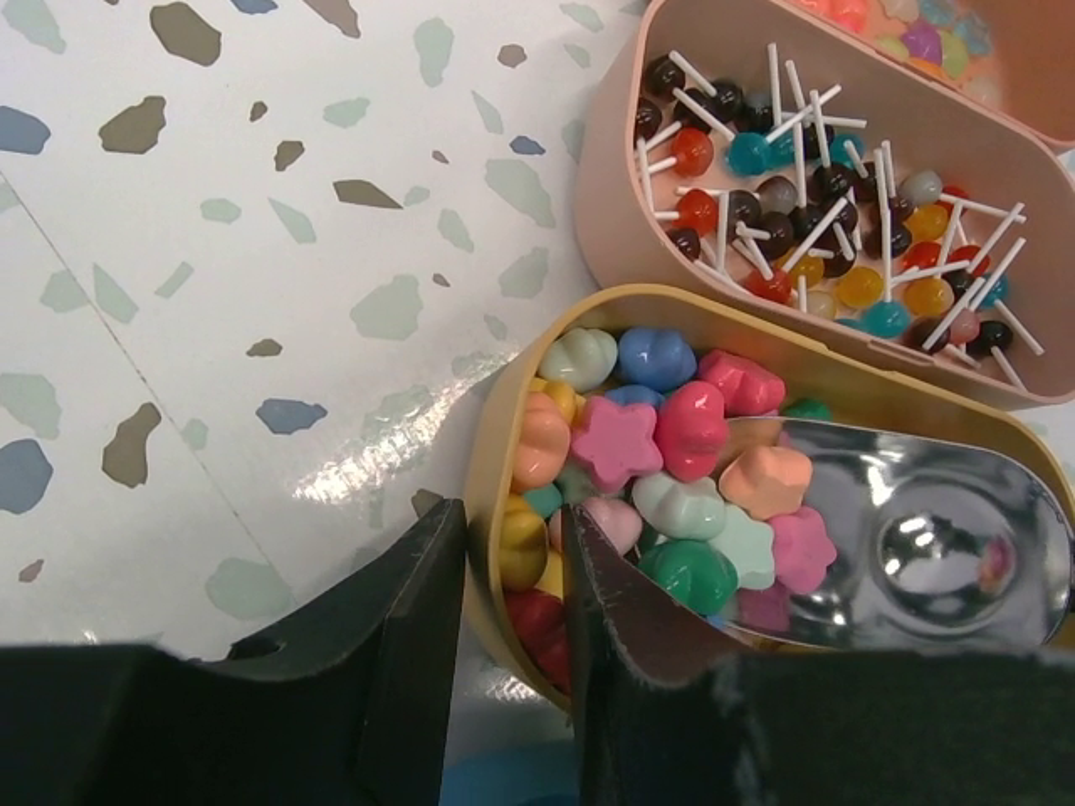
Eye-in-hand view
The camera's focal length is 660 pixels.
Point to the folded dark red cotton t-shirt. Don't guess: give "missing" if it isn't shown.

missing

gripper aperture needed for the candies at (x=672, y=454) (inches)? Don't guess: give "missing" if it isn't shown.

0.7 inches.

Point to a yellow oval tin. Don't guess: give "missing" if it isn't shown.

(x=481, y=487)

